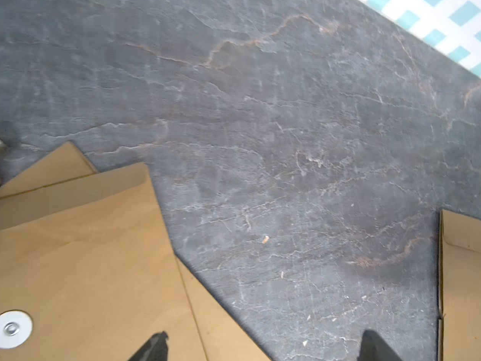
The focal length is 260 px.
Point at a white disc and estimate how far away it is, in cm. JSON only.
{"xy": [12, 328], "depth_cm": 18.6}
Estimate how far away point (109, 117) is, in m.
0.23
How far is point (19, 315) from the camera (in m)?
0.19
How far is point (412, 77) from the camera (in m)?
0.38
